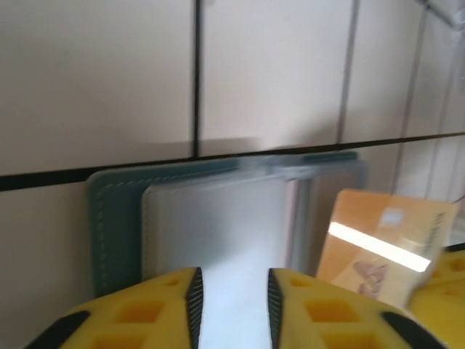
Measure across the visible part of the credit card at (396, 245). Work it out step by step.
Physical span ≈ 5.0 cm
Endpoints: (331, 222), (436, 259)
Span in pixels = √((436 − 331)² + (259 − 222)²) = 111 px
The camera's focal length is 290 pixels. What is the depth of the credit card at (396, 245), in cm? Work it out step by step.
Depth = focal length × physical span / span in pixels = 290 × 5.0 / 111 = 13.1 cm
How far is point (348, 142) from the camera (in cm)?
17.6
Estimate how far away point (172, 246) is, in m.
0.101
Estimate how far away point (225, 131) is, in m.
0.112
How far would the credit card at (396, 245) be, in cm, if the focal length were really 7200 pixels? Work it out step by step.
Depth = focal length × physical span / span in pixels = 7200 × 5.0 / 111 = 324.3 cm
